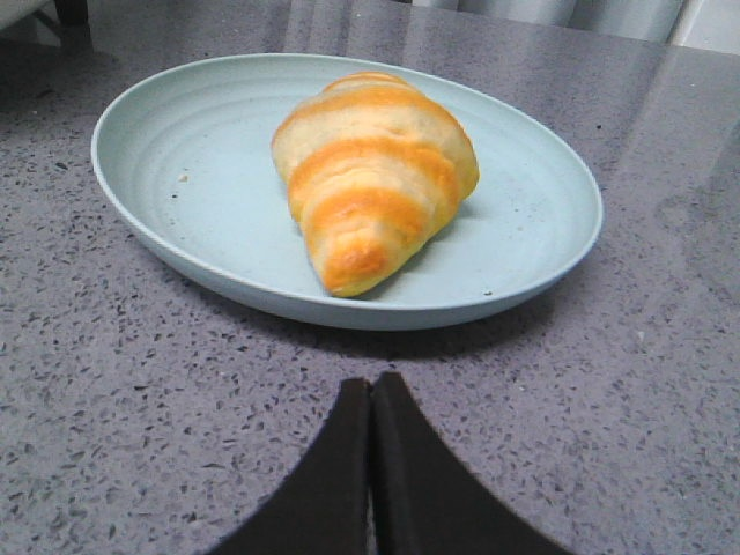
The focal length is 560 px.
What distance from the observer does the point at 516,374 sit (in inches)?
7.48

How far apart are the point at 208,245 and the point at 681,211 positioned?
0.241 meters

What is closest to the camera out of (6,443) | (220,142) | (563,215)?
(6,443)

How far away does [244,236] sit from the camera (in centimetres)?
22.2

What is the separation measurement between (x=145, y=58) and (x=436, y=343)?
10.80 inches

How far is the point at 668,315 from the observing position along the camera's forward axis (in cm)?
22.8

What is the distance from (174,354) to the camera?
174mm

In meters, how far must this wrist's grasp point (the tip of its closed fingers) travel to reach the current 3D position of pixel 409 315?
0.055

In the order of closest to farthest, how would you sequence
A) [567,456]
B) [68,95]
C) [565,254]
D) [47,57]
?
[567,456] < [565,254] < [68,95] < [47,57]

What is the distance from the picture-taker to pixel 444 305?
0.551ft

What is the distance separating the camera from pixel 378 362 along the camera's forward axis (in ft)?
0.608

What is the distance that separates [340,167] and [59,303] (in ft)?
0.340

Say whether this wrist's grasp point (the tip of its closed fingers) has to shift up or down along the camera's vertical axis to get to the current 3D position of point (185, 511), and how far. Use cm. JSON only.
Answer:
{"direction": "down", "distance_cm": 2.8}

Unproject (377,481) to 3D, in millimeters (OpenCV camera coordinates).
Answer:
(0, 35, 91)

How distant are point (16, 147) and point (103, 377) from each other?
0.476 ft

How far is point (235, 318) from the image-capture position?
0.190 metres

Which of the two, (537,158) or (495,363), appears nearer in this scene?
(495,363)

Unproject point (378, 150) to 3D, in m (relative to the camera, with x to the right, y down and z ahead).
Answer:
(0.001, -0.042, 0.209)

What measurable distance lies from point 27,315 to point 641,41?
598 mm

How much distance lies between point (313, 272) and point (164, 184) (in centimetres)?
7.9

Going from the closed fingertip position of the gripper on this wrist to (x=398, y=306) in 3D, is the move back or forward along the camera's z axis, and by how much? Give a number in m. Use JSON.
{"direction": "forward", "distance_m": 0.047}

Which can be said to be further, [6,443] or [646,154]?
[646,154]

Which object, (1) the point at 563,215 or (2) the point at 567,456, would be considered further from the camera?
(1) the point at 563,215

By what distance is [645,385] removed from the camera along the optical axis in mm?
195

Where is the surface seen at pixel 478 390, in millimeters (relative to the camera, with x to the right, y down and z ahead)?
(33, 40, 182)

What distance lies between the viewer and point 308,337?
18.9 cm

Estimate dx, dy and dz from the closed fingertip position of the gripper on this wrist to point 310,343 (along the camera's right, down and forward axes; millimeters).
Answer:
(-22, -6, 69)
